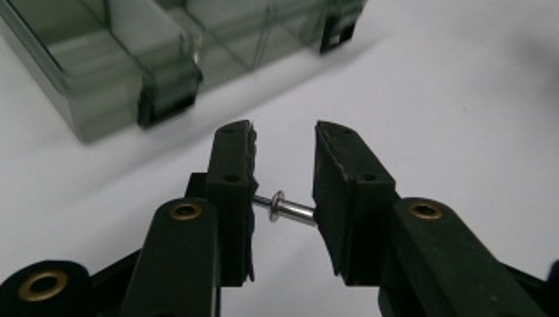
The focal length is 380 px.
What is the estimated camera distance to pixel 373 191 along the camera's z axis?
7.9 cm

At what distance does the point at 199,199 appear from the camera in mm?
76

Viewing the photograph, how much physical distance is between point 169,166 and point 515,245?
0.165 meters

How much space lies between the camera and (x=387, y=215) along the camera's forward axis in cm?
7.9

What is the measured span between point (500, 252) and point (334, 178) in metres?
0.135

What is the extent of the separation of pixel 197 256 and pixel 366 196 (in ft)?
0.120

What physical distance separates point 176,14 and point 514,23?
284mm

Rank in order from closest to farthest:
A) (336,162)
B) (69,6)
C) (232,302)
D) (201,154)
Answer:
(336,162) < (232,302) < (201,154) < (69,6)

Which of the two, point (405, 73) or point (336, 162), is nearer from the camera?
point (336, 162)

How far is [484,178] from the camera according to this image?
0.208 meters

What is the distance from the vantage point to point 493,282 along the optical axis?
57 mm

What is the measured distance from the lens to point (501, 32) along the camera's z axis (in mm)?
316

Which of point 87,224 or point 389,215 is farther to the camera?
point 87,224

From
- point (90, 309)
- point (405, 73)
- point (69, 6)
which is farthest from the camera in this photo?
point (405, 73)

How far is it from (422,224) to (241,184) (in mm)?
35

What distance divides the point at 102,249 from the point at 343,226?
0.309 feet

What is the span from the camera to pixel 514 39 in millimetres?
314

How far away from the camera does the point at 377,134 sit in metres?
0.206

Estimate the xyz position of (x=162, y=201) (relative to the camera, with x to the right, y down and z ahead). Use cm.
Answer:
(-4.7, 1.7, 15.0)

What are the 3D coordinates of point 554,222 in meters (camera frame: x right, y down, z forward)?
(0.141, 0.033, 0.203)

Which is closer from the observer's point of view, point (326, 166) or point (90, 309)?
point (90, 309)

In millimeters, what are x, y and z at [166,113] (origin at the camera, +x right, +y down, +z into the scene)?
(-51, -20, 168)

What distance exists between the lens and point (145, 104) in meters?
0.152
